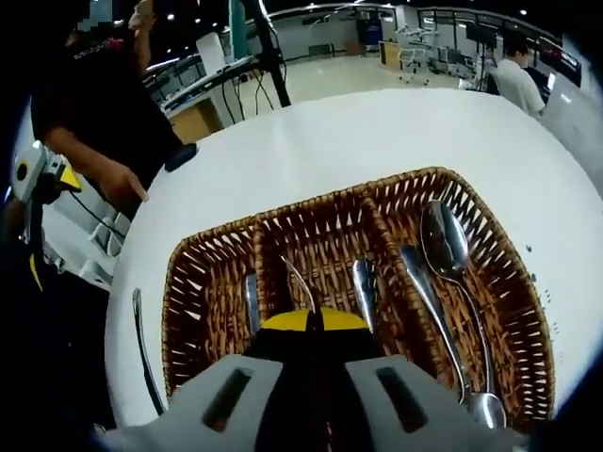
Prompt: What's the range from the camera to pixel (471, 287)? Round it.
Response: I'd estimate 0.14 meters.

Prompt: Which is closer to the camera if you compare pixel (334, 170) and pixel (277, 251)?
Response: Pixel (277, 251) is closest.

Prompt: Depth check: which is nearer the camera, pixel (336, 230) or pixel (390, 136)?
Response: Pretty sure it's pixel (336, 230).

